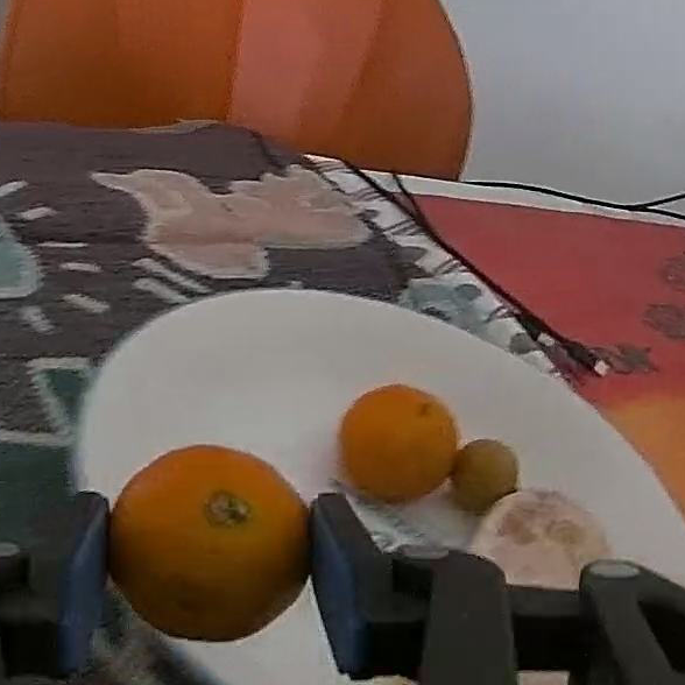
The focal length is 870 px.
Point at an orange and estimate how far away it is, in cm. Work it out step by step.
Location: (209, 536)
Endpoints: (208, 445), (208, 640)
Size in the image = 640 - 445 = 195 px
Actual size ≈ 3.1 cm
Distance from the camera = focal length * actual size / size in the image = 870 * 3.1 / 195 = 13.8 cm
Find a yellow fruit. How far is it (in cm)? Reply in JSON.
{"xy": [487, 463], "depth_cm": 28.3}
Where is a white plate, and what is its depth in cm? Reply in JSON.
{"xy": [260, 373], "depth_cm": 30.5}
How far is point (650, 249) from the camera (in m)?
0.63
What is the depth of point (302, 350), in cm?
31.6
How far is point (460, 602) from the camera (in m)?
0.09
